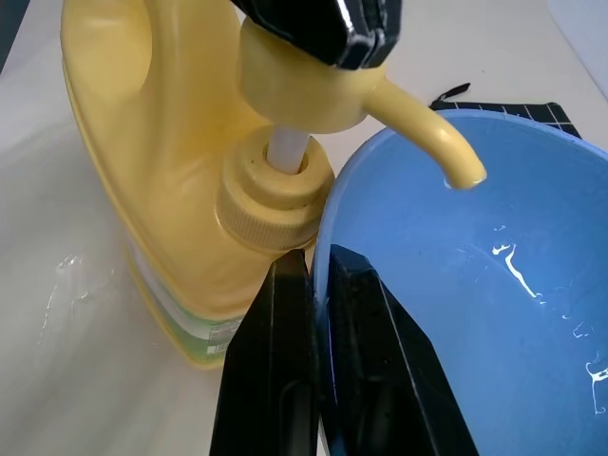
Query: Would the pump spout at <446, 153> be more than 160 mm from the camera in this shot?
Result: No
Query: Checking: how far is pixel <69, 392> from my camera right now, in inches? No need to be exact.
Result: Around 8 in.
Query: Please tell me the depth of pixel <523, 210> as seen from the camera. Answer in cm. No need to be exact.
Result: I'd estimate 14 cm.
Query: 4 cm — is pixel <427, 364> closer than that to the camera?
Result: No
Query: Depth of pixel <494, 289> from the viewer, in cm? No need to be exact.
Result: 15 cm or so.
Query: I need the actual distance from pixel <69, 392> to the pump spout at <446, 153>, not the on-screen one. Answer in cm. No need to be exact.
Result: Best guess: 23 cm.
